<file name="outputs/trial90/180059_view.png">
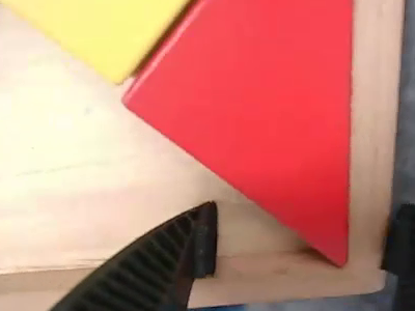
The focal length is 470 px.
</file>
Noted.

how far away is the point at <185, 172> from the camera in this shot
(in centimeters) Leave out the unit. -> 11.9
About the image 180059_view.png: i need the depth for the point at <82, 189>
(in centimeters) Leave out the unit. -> 12.2
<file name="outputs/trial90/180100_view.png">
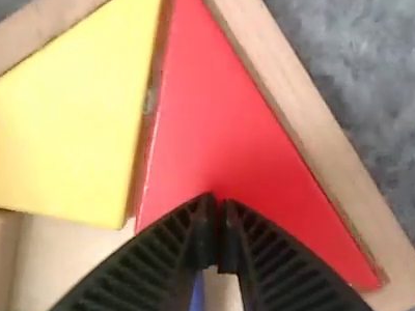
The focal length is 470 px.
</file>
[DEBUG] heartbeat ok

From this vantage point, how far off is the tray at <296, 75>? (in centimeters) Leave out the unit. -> 11.9
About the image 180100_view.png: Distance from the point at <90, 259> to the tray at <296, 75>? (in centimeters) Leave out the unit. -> 7.9
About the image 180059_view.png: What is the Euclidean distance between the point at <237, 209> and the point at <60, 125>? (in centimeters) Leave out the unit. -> 4.8
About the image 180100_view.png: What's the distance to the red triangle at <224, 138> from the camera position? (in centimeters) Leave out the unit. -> 12.3
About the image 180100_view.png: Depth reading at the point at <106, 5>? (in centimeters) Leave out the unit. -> 11.5
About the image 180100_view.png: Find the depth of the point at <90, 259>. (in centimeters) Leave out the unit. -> 14.0
